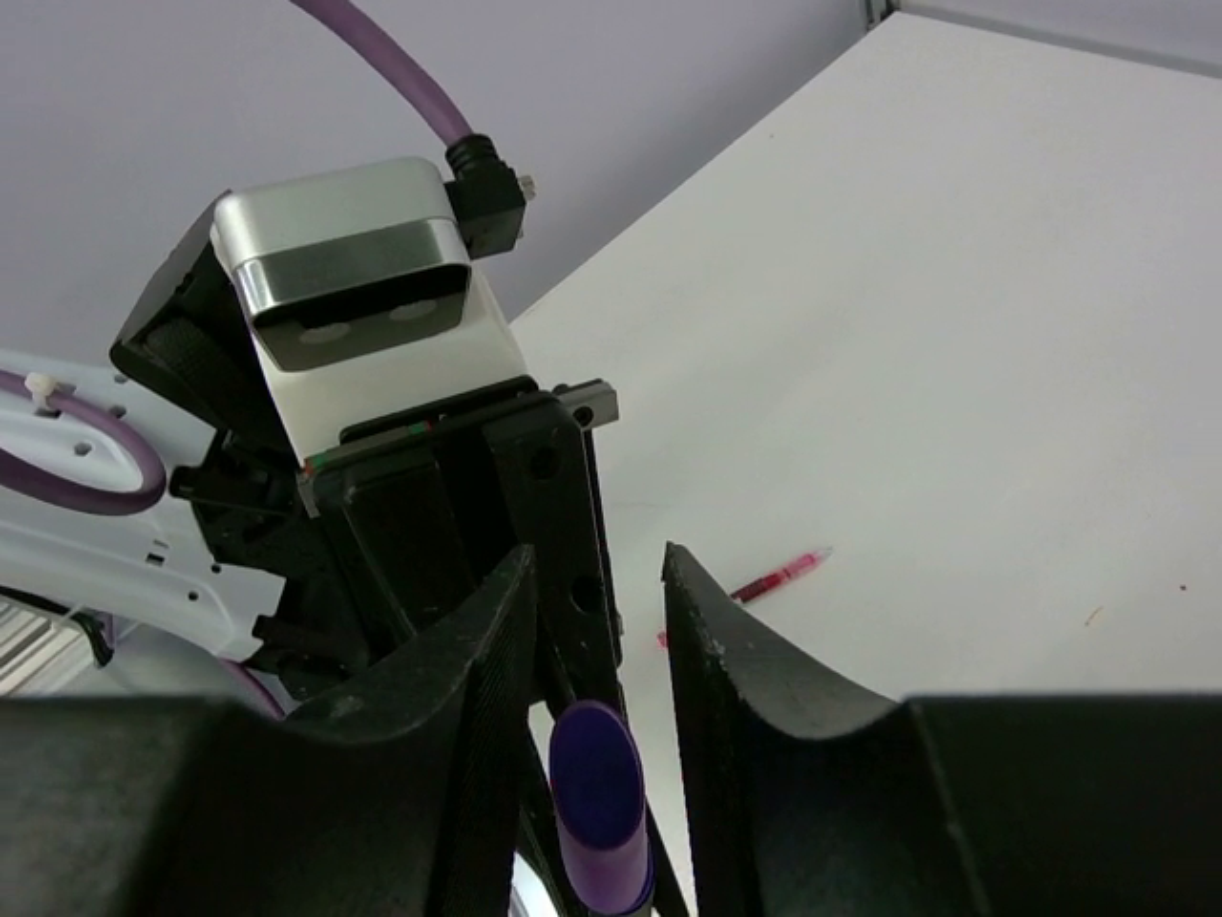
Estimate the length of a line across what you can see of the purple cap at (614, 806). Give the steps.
Physical size: about 1.6 cm
Edges: (556, 815), (647, 801)
Size in the image = sqrt((647 - 556)^2 + (815 - 801)^2) = 92 px
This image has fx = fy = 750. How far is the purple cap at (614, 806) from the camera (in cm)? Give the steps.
Distance from the camera = focal length * physical size / size in the image = 750 * 1.6 / 92 = 13.0 cm
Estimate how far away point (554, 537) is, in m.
0.17
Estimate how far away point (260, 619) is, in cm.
39.8
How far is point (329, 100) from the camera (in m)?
0.59
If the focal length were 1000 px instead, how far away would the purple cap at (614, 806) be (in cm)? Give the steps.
Distance from the camera = focal length * physical size / size in the image = 1000 * 1.6 / 92 = 17.4 cm
